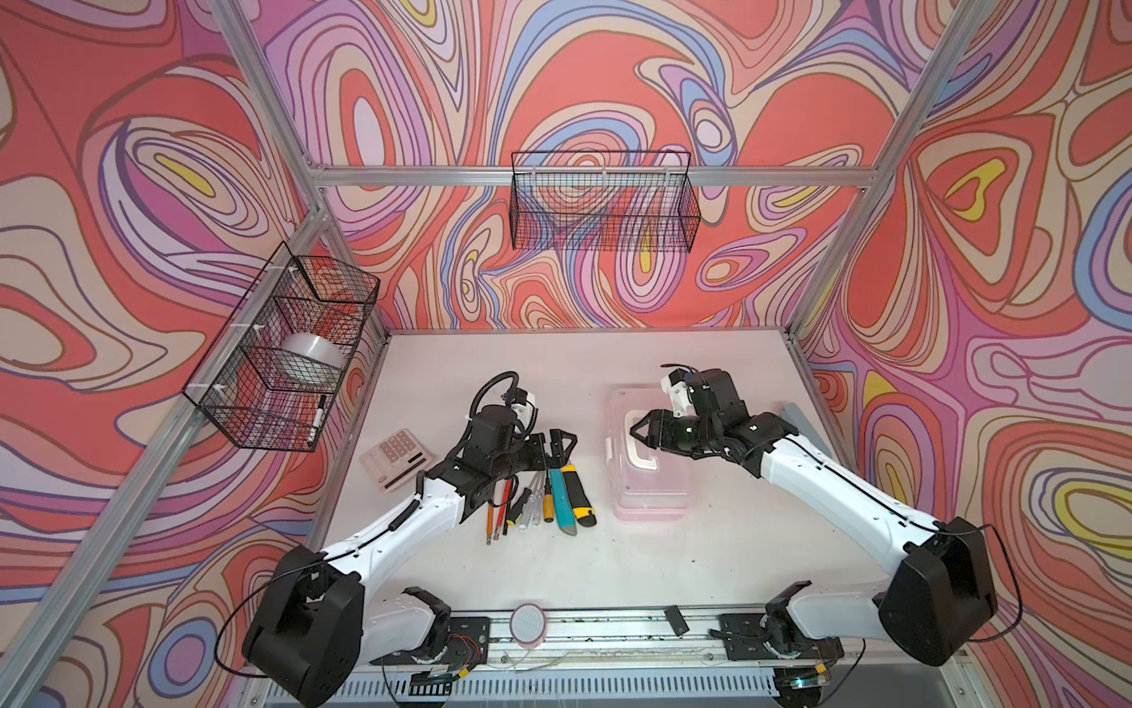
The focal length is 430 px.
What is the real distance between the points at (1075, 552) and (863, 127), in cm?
79.0
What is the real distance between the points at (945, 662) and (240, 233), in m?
1.114
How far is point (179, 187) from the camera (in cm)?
62.6
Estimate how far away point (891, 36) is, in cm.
76.3
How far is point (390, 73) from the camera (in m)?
0.800
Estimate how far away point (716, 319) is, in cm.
127.1
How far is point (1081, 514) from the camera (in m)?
0.563
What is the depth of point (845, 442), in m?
1.058
